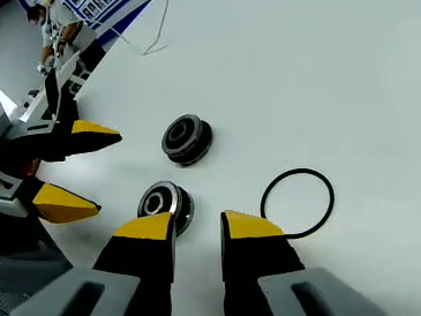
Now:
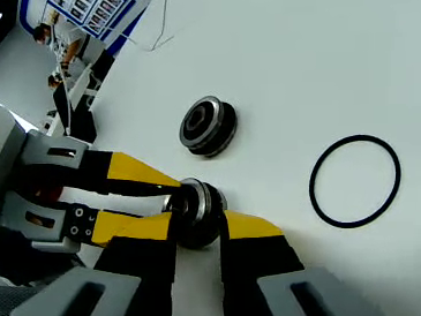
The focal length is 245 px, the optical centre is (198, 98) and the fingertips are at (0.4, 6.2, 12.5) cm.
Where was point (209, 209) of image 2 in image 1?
[179, 209]
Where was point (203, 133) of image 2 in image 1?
[182, 145]
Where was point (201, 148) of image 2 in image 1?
[178, 157]
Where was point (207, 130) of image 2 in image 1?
[186, 143]
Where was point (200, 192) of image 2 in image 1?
[173, 193]
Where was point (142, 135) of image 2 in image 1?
[125, 134]
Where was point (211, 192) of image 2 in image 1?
[183, 195]
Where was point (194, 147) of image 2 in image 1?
[173, 155]
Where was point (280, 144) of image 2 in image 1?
[245, 163]
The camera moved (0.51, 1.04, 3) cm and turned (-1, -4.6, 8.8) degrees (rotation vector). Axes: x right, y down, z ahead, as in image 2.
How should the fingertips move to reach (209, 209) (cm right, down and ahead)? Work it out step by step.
In image 1: (179, 209)
Lens distortion: too large to triangulate
Depth ≈ 12.5 cm
Right of the camera ≈ 0.6 cm
Down from the camera ≈ 6.2 cm
From the fingertips = (right, down, depth) - fingertips = (0.6, 6.2, 12.5) - (0.4, 6.2, 12.5) = (0.2, 0.0, 0.0) cm
Between the fingers? yes
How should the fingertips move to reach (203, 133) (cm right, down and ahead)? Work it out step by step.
In image 1: (182, 145)
Lens distortion: small
Corrected for the turn = (182, 145) rotated by (1, 4.6, -8.8) degrees = (209, 141)
Parallax in y = 141 - 133 = 8 px, too small to triangulate
Depth ≈ 15.9 cm
Right of the camera = (x - centre x) × depth / focal length = (203 - 198) × 15.9 / 245 = 0.3 cm
Down from the camera = (y - centre y) × depth / focal length = (133 - 98) × 15.9 / 245 = 2.3 cm
From the fingertips = (right, down, depth) - fingertips = (0.3, 2.3, 15.9) - (0.4, 6.2, 12.5) = (-0.1, -3.9, 3.4) cm
Between the fingers? no
